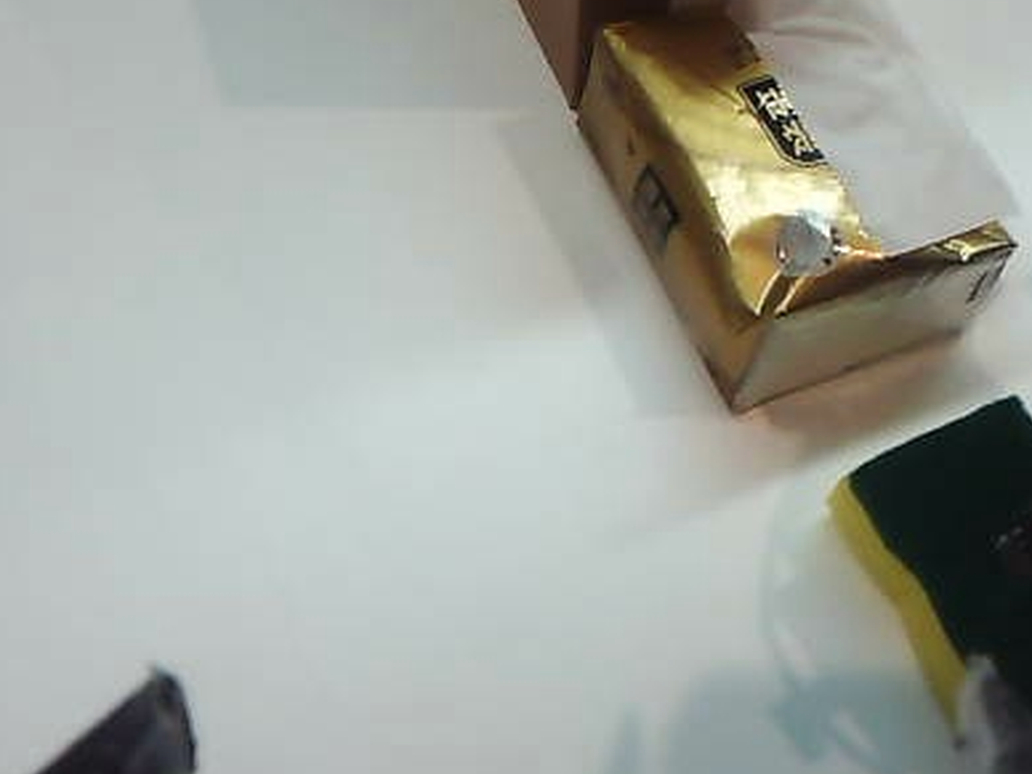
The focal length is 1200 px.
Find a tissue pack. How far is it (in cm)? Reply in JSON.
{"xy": [788, 293], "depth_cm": 37.2}
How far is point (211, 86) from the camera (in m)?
0.455
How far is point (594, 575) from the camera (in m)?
0.370
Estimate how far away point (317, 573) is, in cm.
35.8
